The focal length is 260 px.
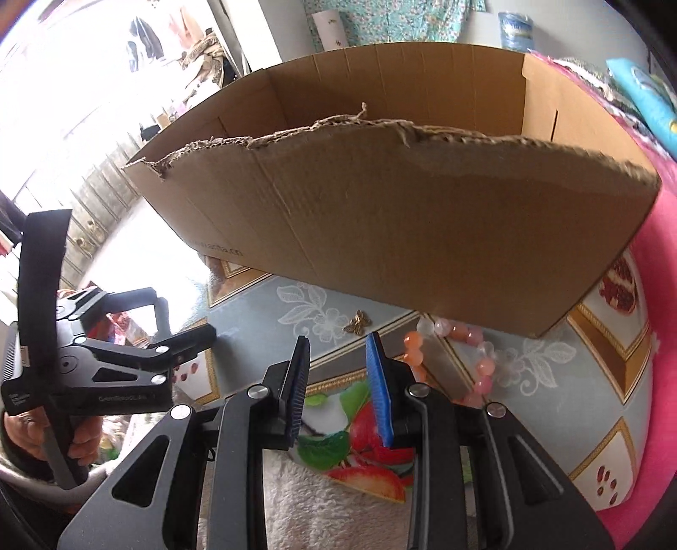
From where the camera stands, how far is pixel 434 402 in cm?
7.0

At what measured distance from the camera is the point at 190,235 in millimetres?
196

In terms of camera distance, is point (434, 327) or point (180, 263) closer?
point (434, 327)

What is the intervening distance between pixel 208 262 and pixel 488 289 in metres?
0.22

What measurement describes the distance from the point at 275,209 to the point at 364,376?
9.7cm

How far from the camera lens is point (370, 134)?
0.06 m

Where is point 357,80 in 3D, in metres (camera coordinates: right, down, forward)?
(0.023, -0.220, 0.225)

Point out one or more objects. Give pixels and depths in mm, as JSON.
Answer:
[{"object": "cardboard box", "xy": [402, 211], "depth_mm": 85}, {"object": "small gold butterfly brooch", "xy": [358, 322], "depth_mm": 152}]

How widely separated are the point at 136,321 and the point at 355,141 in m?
0.26

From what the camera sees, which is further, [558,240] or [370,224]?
[370,224]

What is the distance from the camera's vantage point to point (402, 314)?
14.8 centimetres

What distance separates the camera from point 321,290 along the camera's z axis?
0.562 feet

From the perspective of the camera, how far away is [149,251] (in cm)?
26.7

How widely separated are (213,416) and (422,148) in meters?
0.10

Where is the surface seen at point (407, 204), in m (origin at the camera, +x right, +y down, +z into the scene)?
(0.023, -0.025, 0.081)

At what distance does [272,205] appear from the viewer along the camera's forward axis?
0.11 m

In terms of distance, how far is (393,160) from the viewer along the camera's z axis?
68 mm

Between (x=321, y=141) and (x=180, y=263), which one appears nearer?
(x=321, y=141)
